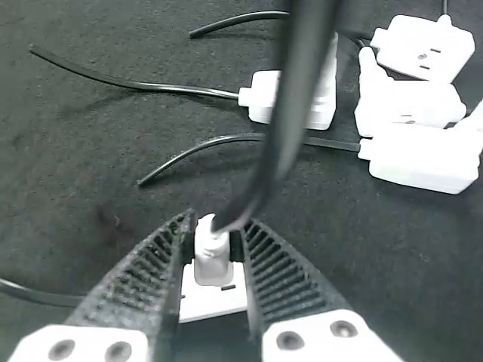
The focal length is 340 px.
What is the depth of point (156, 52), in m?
0.237
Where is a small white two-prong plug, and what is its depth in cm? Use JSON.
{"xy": [212, 264], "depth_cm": 11.9}
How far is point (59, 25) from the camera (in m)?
0.251
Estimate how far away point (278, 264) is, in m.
0.098
